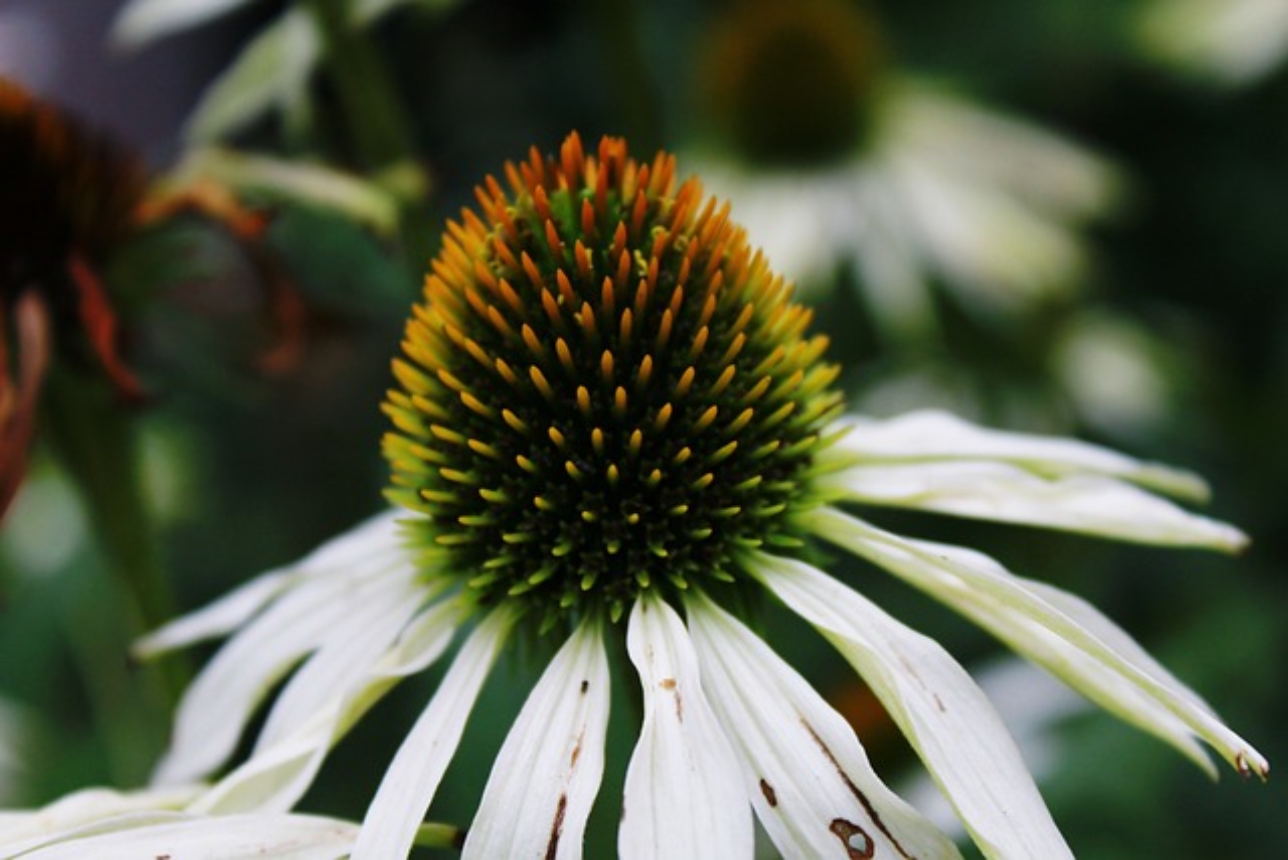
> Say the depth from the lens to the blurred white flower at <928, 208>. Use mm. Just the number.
330
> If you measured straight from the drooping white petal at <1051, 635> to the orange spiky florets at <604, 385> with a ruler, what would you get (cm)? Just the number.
3.8
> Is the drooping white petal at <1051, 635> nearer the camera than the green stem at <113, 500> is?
yes
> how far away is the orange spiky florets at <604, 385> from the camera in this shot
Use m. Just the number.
0.178
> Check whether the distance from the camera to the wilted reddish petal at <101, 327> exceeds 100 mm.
yes
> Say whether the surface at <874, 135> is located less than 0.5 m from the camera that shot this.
yes
